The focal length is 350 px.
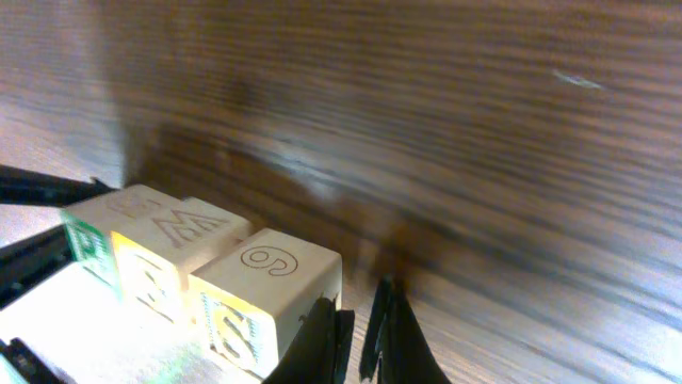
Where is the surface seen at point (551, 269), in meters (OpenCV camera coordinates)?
(0.046, 0.017, 0.073)

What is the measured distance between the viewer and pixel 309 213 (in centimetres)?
10.3

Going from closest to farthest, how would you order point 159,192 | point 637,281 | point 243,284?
point 637,281 → point 243,284 → point 159,192

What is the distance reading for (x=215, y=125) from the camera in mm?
112

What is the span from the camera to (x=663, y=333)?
0.066 m

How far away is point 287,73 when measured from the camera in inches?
3.59

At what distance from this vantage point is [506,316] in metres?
0.082

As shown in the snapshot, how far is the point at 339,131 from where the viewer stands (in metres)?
0.089

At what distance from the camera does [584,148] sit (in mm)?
63

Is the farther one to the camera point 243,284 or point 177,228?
point 177,228

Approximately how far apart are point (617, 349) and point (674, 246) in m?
0.025

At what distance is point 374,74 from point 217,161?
0.064m

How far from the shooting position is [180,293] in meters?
0.098

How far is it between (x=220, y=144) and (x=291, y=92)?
3.6 cm

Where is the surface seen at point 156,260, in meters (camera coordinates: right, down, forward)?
(-0.052, 0.020, 0.098)

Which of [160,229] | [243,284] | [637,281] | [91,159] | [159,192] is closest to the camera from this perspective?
[637,281]

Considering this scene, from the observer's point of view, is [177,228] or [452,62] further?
[177,228]

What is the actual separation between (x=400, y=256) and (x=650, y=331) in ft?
0.171

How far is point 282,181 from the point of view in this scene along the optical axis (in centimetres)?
10.5

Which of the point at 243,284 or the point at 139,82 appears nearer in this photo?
the point at 243,284

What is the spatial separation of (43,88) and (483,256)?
206mm

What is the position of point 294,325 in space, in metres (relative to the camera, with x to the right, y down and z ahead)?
(-0.011, 0.034, 0.087)

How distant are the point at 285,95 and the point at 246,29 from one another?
0.021 m
